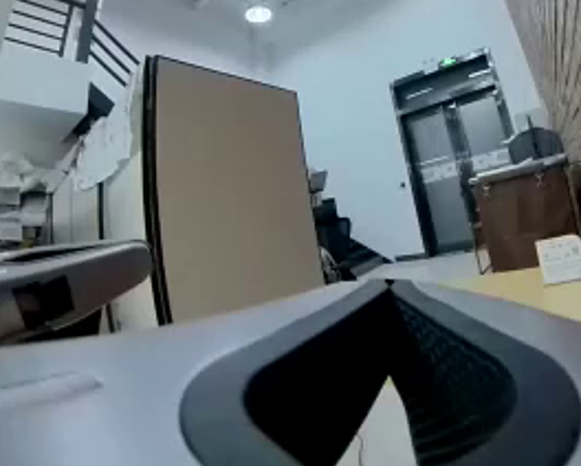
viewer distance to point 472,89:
426 centimetres.
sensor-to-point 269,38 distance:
672 centimetres.
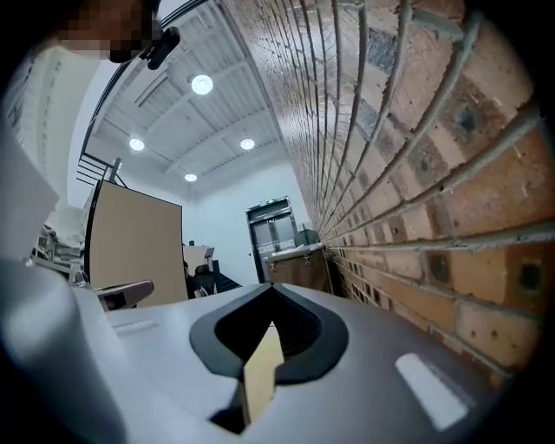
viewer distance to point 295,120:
77 centimetres.
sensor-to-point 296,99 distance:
50 centimetres.
